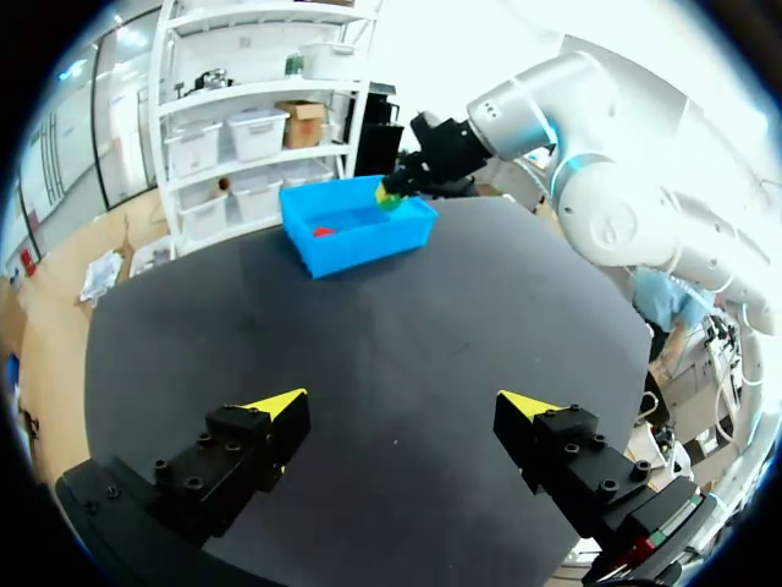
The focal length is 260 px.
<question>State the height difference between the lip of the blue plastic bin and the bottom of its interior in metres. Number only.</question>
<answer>0.07</answer>
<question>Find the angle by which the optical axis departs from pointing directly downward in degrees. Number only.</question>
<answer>45</answer>
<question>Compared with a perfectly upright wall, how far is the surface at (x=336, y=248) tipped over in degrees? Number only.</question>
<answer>2</answer>
